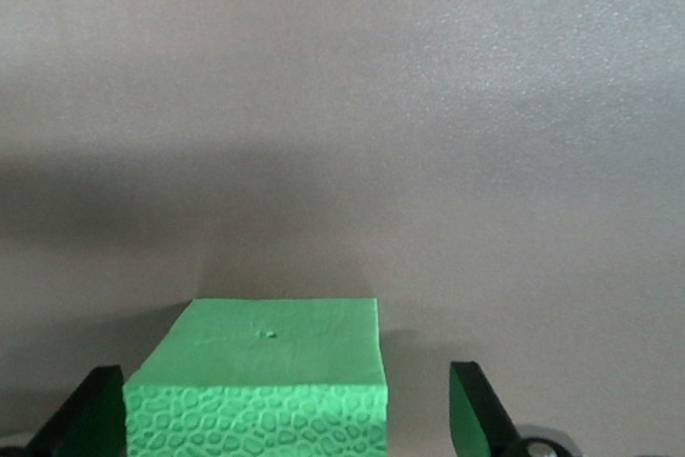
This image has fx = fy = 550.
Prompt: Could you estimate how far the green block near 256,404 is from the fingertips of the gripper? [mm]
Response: 48 millimeters

